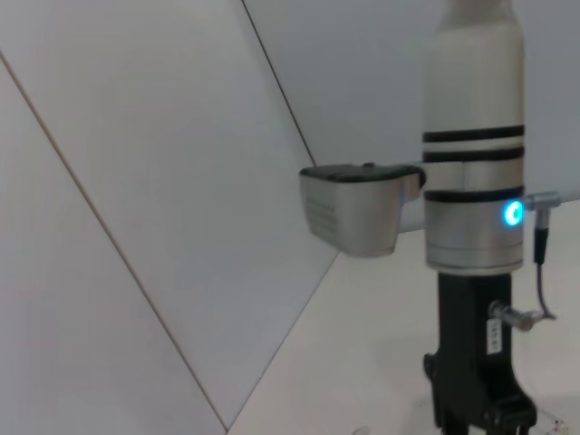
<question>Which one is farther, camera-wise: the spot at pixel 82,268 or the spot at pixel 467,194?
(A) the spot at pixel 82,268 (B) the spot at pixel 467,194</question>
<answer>(A)</answer>
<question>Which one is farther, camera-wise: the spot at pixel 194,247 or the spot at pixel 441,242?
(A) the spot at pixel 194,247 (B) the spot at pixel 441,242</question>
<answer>(A)</answer>
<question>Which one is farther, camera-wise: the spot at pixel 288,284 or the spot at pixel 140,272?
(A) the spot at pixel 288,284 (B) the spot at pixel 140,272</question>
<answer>(A)</answer>
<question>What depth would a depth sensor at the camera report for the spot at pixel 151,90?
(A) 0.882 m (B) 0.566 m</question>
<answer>(B)</answer>
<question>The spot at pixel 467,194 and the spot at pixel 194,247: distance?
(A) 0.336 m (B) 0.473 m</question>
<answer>(A)</answer>
